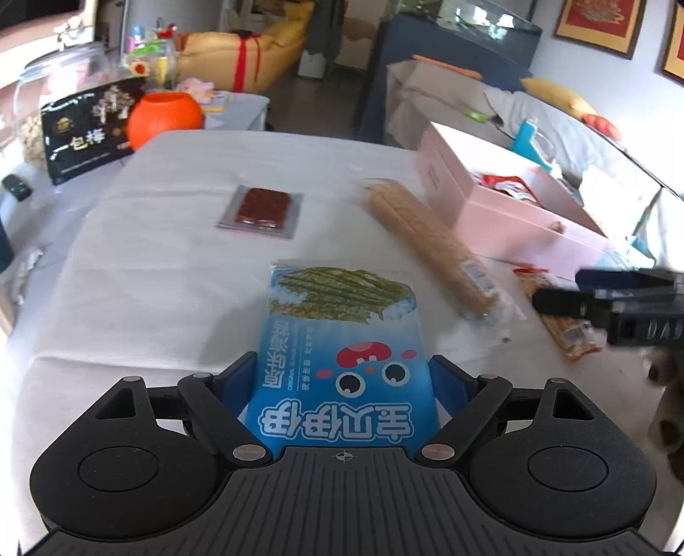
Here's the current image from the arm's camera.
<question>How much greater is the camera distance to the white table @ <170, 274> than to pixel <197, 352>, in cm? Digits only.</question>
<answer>3.3</answer>
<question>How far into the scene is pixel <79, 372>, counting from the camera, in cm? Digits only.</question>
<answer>12.6</answer>
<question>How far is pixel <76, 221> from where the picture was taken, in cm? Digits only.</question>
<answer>36.0</answer>
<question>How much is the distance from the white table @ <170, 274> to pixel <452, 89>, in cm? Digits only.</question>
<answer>177.7</answer>
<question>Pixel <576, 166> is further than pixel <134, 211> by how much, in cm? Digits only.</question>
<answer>81.4</answer>
